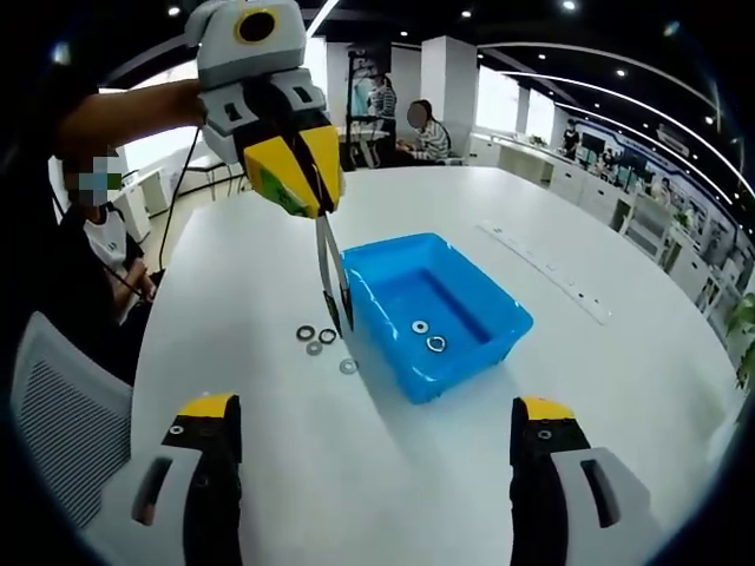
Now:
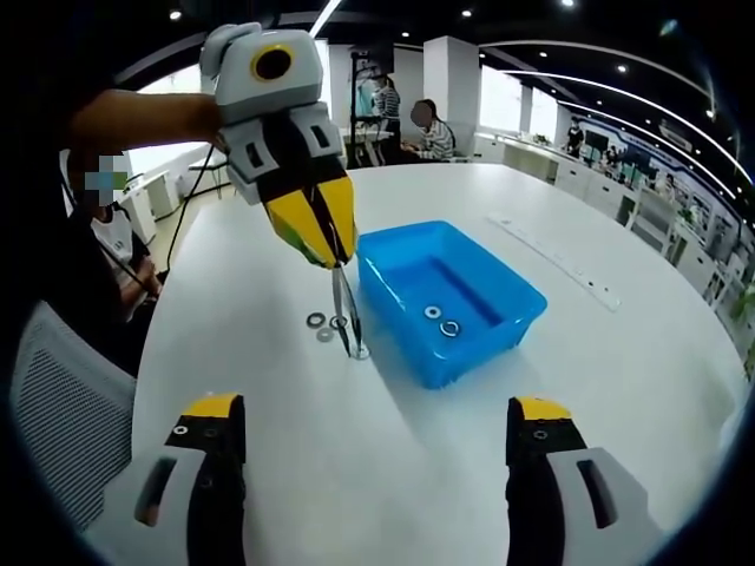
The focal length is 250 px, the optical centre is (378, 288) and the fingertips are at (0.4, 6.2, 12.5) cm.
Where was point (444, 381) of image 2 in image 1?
[428, 396]
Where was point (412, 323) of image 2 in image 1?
[399, 338]
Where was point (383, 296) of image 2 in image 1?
[371, 310]
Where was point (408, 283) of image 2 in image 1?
[396, 296]
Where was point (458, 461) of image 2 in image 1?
[443, 471]
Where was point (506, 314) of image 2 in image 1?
[493, 330]
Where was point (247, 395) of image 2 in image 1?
[241, 396]
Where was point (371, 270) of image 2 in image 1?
[359, 283]
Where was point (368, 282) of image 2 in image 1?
[356, 295]
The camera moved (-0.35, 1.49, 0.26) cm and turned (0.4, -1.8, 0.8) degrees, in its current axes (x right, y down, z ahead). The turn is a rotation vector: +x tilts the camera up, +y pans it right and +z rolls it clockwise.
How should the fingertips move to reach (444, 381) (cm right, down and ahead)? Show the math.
Same point in image 1: (428, 396)
Lens distortion: too large to triangulate
Estimated depth: about 17.2 cm
Right of the camera: about 4.9 cm
Down from the camera: about 6.9 cm
From the fingertips = (right, down, depth) - fingertips = (4.9, 6.9, 17.2) - (0.4, 6.2, 12.5) = (4.5, 0.7, 4.7) cm
Between the fingers? no
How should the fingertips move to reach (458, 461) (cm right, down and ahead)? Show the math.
Same point in image 1: (443, 471)
Lens distortion: too large to triangulate
Estimated depth: about 13.3 cm
Right of the camera: about 5.4 cm
Down from the camera: about 11.7 cm
From the fingertips = (right, down, depth) - fingertips = (5.4, 11.7, 13.3) - (0.4, 6.2, 12.5) = (5.0, 5.5, 0.8) cm
Between the fingers? no
